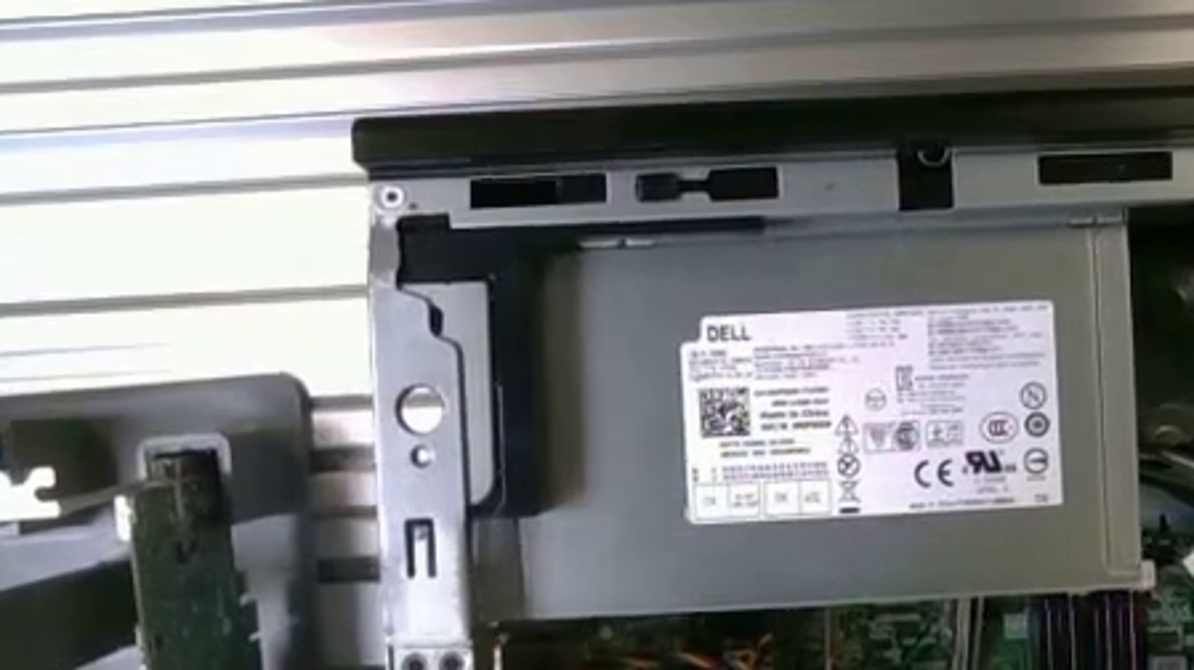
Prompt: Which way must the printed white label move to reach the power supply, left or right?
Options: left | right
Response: left

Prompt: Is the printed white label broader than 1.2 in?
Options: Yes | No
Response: Yes

